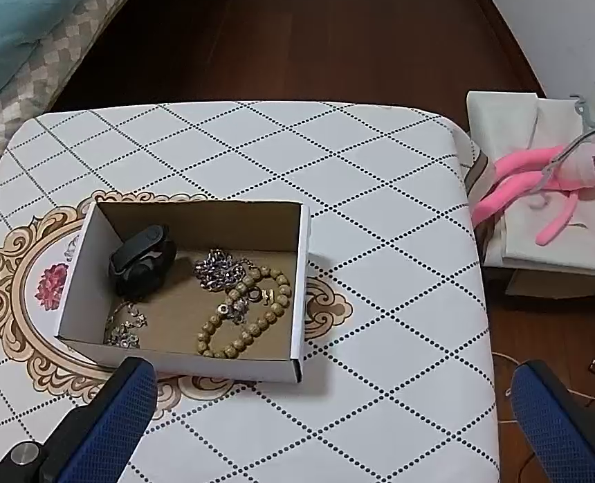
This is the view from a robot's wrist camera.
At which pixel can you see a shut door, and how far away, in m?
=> There isn't a shut door in this view.
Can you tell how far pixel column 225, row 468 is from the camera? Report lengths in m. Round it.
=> 0.28 meters
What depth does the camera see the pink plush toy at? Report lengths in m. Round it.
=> 0.64 meters
